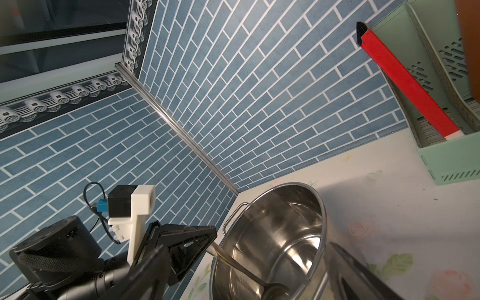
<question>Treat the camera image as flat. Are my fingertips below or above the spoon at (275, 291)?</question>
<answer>above</answer>
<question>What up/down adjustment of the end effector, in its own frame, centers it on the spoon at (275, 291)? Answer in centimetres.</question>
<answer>down 33.9 cm</answer>
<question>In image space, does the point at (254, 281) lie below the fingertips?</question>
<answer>yes</answer>
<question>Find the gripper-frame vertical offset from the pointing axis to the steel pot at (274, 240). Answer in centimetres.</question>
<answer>down 30.5 cm</answer>
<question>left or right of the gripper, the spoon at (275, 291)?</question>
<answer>right</answer>
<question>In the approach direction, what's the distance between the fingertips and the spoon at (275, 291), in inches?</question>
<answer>around 6.0 in</answer>
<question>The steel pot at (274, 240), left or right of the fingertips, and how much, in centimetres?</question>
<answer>right 8.3 cm</answer>
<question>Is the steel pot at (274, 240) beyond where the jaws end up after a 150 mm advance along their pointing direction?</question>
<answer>yes</answer>
